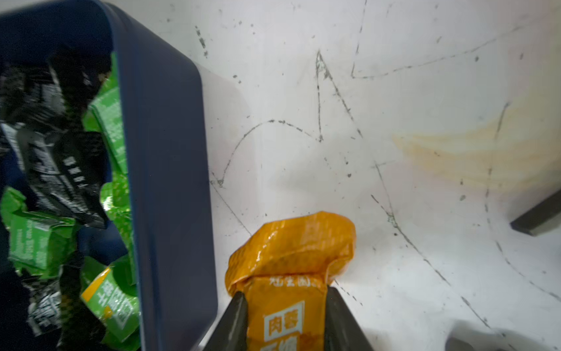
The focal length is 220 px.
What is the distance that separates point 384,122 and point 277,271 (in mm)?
98

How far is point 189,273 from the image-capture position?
126 mm

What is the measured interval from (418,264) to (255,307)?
0.329 feet

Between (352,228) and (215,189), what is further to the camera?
(215,189)

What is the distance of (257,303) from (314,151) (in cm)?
8.5

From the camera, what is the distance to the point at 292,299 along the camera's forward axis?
84 mm

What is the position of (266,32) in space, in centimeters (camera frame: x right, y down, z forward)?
(-0.9, -8.4, 14.0)

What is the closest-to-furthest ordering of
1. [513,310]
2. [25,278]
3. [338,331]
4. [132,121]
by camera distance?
[338,331] < [132,121] < [513,310] < [25,278]

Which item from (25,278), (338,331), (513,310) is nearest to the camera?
(338,331)

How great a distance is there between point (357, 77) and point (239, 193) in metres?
0.099

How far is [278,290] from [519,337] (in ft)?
0.466

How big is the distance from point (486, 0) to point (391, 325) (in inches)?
6.89

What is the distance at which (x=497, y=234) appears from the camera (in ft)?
0.392

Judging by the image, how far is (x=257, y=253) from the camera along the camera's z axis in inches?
3.43

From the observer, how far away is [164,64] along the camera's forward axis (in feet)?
0.370

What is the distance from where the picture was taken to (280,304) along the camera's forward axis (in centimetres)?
8.3

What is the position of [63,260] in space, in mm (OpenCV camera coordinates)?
(-161, 59, 166)

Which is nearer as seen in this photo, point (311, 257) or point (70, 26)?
point (311, 257)

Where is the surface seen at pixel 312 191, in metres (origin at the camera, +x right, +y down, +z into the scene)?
(0.020, 0.009, 0.139)

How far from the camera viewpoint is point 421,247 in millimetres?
127

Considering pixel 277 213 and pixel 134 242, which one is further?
pixel 277 213

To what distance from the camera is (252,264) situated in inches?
3.40

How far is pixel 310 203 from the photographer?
140mm
